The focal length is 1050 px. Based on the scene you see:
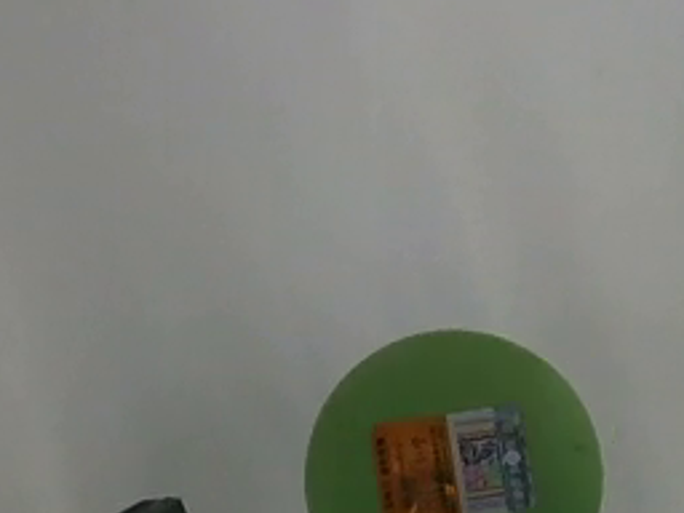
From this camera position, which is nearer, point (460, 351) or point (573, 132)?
point (460, 351)

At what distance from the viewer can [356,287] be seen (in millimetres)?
289

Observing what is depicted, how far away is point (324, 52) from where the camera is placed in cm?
31.3

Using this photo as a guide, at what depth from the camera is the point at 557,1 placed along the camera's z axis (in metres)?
0.312

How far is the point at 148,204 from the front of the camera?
0.991ft

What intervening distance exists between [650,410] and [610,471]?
0.066ft

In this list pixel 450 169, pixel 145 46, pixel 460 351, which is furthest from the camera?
pixel 145 46

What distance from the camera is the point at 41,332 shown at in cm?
29.2

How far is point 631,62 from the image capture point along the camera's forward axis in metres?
0.304

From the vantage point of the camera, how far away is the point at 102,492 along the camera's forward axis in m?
0.276

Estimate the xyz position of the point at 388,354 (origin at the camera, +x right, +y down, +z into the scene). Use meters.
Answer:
(0.008, 0.016, 0.174)

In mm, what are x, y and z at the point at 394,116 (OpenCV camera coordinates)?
(15, -39, 304)

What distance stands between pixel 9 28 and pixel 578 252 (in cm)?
17.5

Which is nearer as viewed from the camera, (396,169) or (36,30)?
(396,169)

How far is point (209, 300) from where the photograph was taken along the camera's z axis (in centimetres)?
29.1

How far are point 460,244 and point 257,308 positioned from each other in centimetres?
5.8

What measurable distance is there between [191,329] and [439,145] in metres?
0.086

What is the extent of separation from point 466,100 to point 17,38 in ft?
0.425

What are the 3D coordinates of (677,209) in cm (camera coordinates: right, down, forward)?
(9.4, -1.3, 28.8)

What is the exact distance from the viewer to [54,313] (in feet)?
0.964

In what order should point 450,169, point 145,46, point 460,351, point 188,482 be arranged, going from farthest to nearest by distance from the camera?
point 145,46 > point 450,169 > point 188,482 > point 460,351

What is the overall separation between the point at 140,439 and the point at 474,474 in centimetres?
13.7

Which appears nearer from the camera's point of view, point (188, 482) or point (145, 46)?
point (188, 482)
